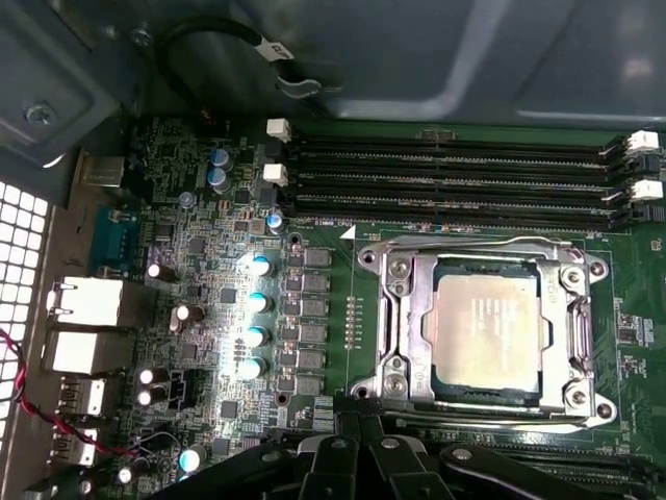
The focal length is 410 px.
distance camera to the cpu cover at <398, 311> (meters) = 0.165
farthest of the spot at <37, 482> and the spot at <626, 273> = spot at <626, 273>
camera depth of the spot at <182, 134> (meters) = 0.190
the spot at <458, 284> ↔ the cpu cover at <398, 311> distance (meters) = 0.026
